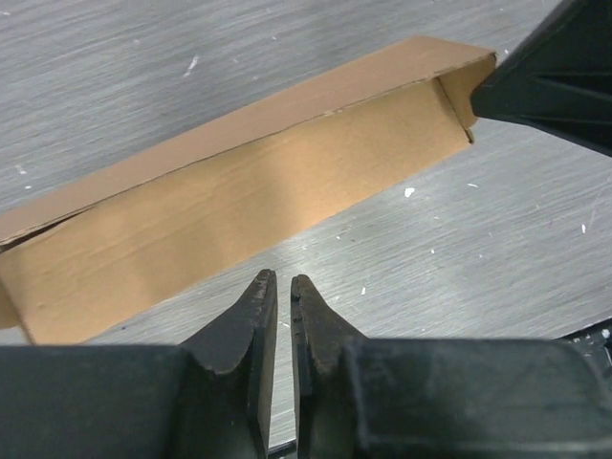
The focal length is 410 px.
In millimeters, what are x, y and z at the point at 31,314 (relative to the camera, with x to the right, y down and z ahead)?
(-148, 46, 214)

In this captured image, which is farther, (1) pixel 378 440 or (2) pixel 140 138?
(2) pixel 140 138

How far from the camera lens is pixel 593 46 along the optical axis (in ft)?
0.465

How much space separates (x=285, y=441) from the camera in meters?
0.402

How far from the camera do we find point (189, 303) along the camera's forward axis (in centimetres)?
39.1

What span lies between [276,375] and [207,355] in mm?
347

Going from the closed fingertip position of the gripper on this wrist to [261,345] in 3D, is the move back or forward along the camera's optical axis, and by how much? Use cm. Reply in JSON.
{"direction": "back", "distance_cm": 6.4}

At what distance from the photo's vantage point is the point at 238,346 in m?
0.079

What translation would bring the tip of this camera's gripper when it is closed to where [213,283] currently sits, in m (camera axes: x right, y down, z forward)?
(-0.080, 0.033, 0.245)

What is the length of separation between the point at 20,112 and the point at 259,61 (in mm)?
229

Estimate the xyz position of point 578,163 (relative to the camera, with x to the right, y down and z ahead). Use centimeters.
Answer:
(27.5, -6.6, 42.7)

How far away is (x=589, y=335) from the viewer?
43.0 centimetres

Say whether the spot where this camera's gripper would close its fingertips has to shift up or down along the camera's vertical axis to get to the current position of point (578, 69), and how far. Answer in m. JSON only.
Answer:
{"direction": "up", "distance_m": 0.076}

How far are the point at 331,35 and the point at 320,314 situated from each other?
364 millimetres

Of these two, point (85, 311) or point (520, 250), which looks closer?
point (85, 311)

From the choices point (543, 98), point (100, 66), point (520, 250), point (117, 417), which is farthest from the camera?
point (520, 250)

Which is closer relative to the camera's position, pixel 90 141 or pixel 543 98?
pixel 543 98

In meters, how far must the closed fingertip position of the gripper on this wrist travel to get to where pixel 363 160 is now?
0.103

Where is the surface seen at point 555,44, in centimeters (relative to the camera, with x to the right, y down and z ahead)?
(8.8, -6.5, 14.9)

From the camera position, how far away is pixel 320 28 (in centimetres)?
39.9

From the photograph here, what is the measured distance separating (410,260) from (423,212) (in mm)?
49

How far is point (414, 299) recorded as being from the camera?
412 millimetres

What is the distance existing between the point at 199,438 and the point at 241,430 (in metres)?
0.015

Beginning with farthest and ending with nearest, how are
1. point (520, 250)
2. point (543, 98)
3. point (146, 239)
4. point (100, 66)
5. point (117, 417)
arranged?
point (520, 250) → point (100, 66) → point (146, 239) → point (543, 98) → point (117, 417)

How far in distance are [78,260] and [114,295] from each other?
0.026 metres

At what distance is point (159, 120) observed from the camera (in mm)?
385

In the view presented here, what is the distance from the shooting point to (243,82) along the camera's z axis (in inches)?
15.44
